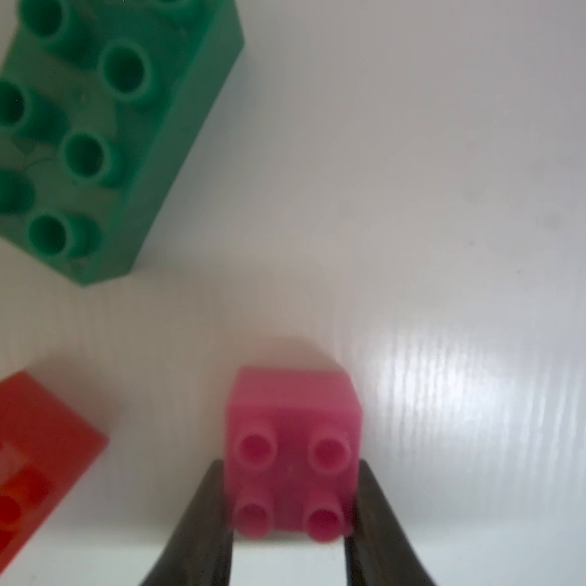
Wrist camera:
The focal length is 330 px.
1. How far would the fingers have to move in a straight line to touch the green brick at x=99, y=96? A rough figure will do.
About 4in from the green brick at x=99, y=96.
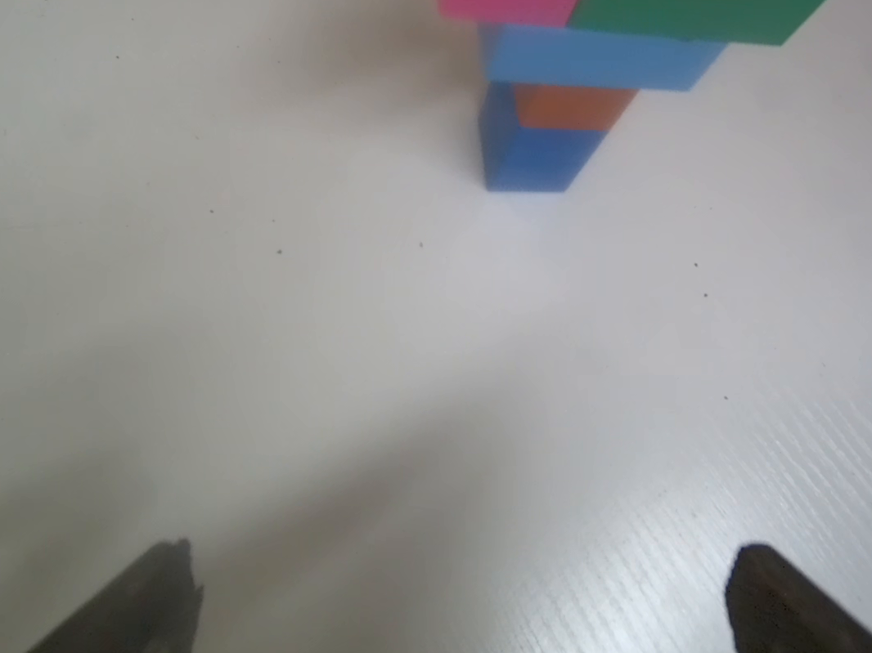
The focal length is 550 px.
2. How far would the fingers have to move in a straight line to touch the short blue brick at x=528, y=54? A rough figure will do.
About 4in from the short blue brick at x=528, y=54.
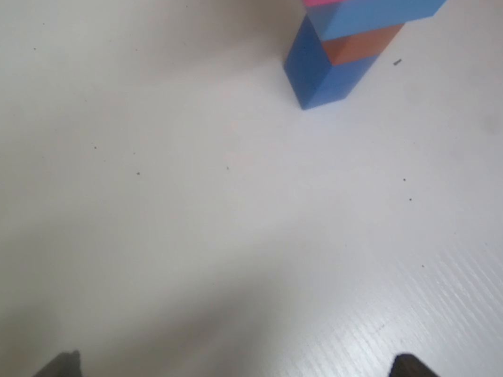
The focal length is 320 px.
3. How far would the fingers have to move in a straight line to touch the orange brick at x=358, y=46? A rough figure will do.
About 5in from the orange brick at x=358, y=46.
